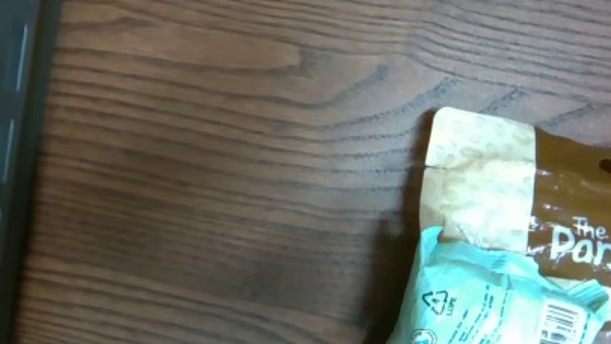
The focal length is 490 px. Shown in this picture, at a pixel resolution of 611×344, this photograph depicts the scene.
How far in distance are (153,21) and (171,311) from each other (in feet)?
0.457

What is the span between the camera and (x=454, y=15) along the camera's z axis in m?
0.231

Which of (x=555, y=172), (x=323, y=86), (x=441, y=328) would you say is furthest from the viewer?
(x=323, y=86)

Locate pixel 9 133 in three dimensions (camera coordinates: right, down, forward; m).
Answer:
(-0.117, -0.015, 0.187)

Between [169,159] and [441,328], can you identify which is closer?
[441,328]

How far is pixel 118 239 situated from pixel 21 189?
49 mm

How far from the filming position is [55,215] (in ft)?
0.763

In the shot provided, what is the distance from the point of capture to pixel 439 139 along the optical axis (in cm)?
21.5

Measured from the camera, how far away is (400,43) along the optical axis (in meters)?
0.231

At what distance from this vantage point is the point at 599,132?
23.2 cm

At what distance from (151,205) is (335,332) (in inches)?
4.27

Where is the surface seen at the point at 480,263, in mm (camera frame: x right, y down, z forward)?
(67, 35, 192)

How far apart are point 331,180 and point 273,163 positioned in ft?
0.092

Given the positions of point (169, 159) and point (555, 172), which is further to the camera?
point (169, 159)

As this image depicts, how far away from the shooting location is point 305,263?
23.4cm

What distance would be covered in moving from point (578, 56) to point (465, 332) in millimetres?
136

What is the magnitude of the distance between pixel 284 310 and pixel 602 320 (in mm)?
132

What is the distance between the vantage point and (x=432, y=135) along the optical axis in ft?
0.707

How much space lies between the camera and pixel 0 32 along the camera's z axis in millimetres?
166

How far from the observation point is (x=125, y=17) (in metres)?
0.230

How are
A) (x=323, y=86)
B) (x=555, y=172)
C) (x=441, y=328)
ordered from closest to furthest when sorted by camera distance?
1. (x=441, y=328)
2. (x=555, y=172)
3. (x=323, y=86)

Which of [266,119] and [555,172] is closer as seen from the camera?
[555,172]

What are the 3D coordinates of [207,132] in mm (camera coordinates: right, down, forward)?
(-47, -19, 232)
